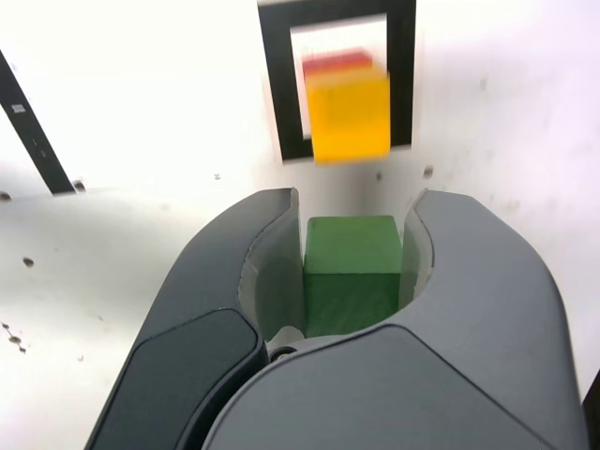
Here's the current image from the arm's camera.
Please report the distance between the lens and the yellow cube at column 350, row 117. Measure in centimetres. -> 18.1
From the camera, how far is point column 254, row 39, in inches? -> 9.2
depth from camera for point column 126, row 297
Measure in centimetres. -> 35.3
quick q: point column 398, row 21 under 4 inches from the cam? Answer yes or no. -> No
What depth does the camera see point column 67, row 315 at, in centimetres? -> 36.6
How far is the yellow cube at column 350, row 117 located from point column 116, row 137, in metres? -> 0.182
